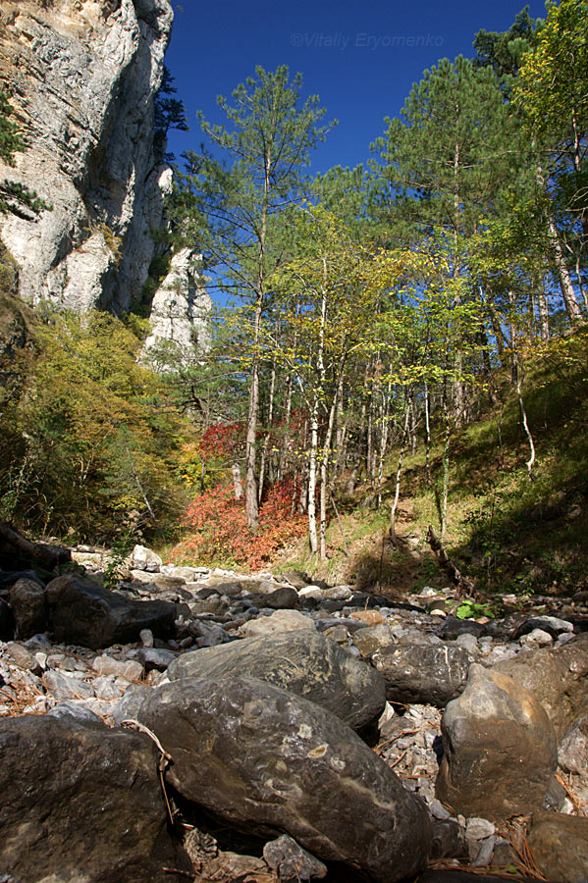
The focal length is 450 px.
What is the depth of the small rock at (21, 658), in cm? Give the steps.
Edges: (5, 648), (41, 670)
Real size ≈ 30.4 cm
Size in the image = √((41 − 5)² + (670 − 648)²) = 42 px
Depth = focal length × real size / size in the image = 450 × 30.4 / 42 = 325.7 cm
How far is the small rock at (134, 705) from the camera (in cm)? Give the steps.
Edges: (141, 684), (118, 726)
Real size ≈ 28.8 cm
Size in the image = √((141 − 118)² + (726 − 684)²) = 48 px
Depth = focal length × real size / size in the image = 450 × 28.8 / 48 = 270.0 cm
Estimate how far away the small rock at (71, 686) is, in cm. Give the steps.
Edges: (42, 677), (93, 696)
Real size ≈ 37.2 cm
Size in the image = √((93 − 42)² + (696 − 677)²) = 54 px
Depth = focal length × real size / size in the image = 450 × 37.2 / 54 = 310.0 cm
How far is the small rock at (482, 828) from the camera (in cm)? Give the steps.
Edges: (464, 829), (495, 829)
Real size ≈ 16.0 cm
Size in the image = 495 − 464 = 31 px
Depth = focal length × real size / size in the image = 450 × 16.0 / 31 = 232.3 cm
